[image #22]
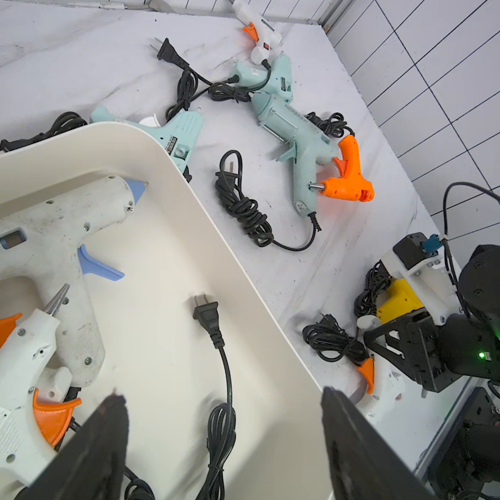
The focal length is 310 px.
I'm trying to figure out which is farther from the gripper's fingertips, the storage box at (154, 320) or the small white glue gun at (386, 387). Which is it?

The small white glue gun.

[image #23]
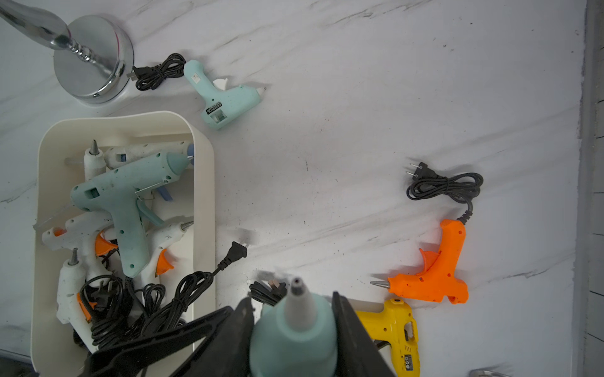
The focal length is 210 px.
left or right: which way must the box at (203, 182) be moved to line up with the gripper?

Right.

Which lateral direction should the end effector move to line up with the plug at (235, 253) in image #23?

Left.

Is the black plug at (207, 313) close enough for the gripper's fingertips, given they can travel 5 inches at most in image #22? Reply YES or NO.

NO.

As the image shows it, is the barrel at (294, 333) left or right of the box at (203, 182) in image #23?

Right.

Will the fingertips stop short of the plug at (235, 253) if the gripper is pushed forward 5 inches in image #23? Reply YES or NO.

YES.

